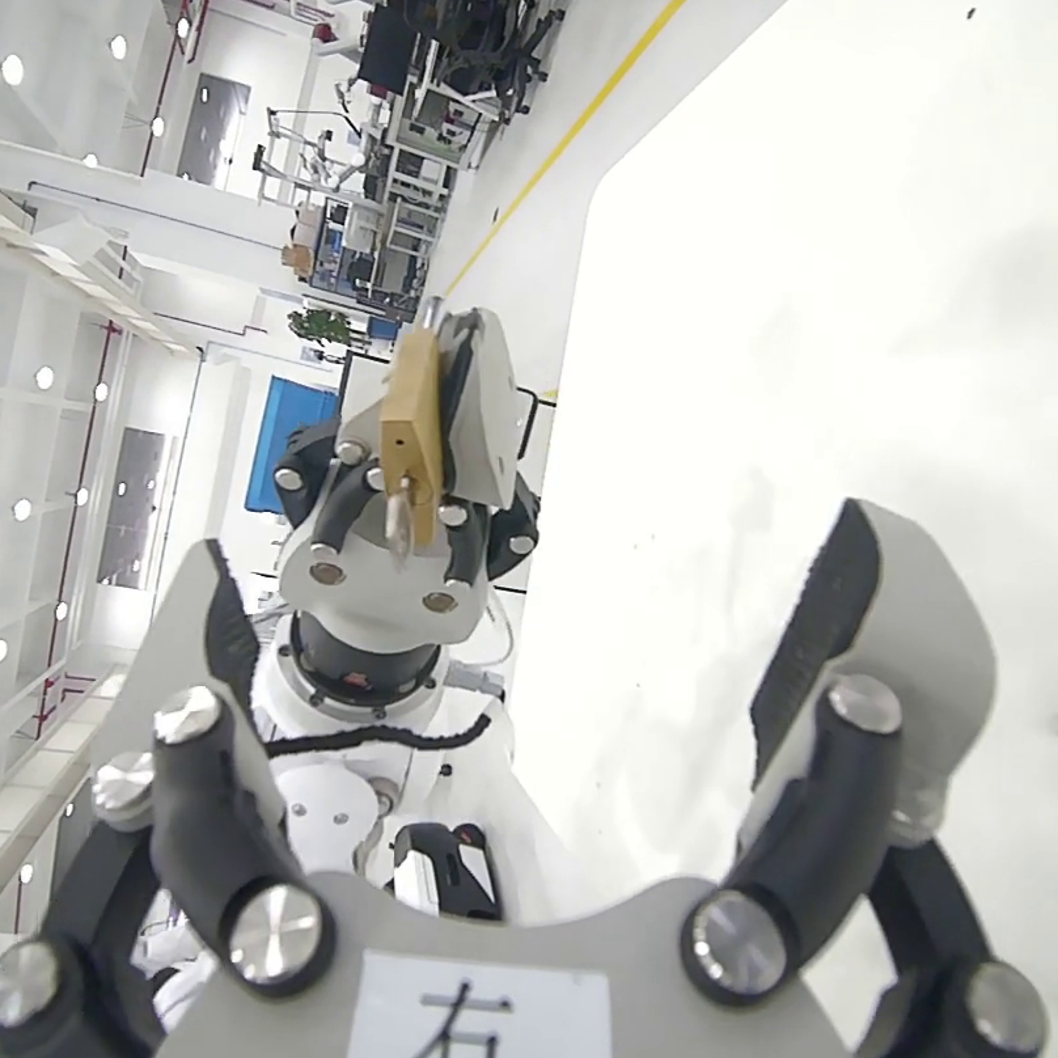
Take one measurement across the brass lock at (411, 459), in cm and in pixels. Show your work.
Physical size ≈ 5.5 cm
Edges: (411, 330), (411, 550)
Size in pixels = 550 - 330 = 220 px
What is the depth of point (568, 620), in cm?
53.0
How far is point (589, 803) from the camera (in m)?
0.452
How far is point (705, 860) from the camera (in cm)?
32.7
